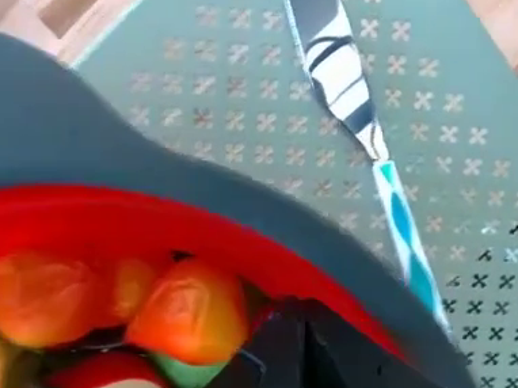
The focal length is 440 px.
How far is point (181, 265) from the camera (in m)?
0.136
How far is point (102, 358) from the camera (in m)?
0.145
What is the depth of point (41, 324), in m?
0.125
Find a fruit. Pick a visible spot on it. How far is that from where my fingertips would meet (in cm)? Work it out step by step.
Where the fingertips would meet: pixel (295, 320), depth ≈ 11.0 cm
Fruit: pixel (190, 326), depth ≈ 13.1 cm
Forward = object depth - fingertip depth = 13.1 - 11.0 = 2.1 cm
Right of the fingertips ≈ -2.9 cm
Down from the fingertips ≈ 0.5 cm
Total distance = sqrt(forward^2 + right^2 + down^2) = sqrt(2.1^2 + (-2.9)^2 + 0.5^2) = 3.6 cm
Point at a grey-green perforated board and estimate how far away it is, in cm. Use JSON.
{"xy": [193, 65], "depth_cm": 15.4}
